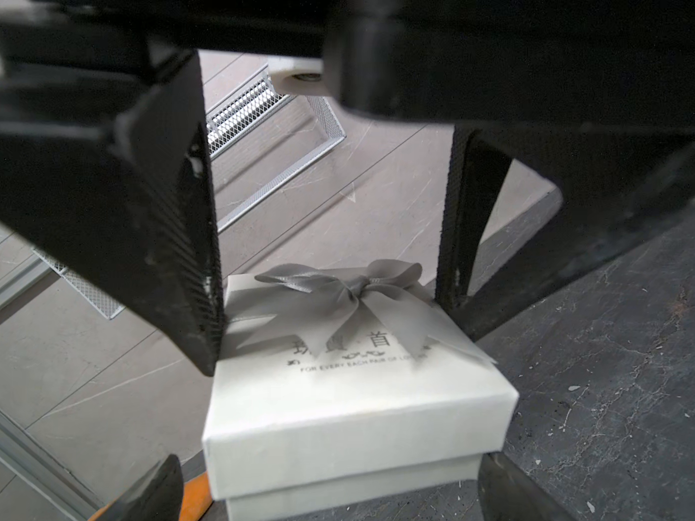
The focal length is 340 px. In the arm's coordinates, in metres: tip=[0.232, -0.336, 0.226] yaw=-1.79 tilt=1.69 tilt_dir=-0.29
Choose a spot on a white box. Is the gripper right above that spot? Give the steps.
White box: pixel (350, 415)
Going straight down, the gripper lands at: (331, 476)
Gap right in the picture ≈ 0.017 m
Gap up in the picture ≈ -0.009 m (as if seen from straight overhead; perspective puts the point's pixel above the landing spot)
Picture right, in the arm's axes = (cos(yaw), sin(yaw)) = (cos(-1.79), sin(-1.79)) = (-0.217, -0.976)
Picture up, in the arm's axes = (-sin(yaw), cos(yaw)) = (0.976, -0.217)
Move = gap right · picture right + gap up · picture up = 0.017 · (-0.217, -0.976) + (-0.009) · (0.976, -0.217) = (-0.012, -0.015) m
Goal = tip + move = (0.232, -0.336) + (-0.012, -0.015) = (0.220, -0.351) m
Length of the move = √((-0.012)² + (-0.015)²) = 0.019 m
Lined up (within 0.02 m)? 0.019 < 0.02, so yes
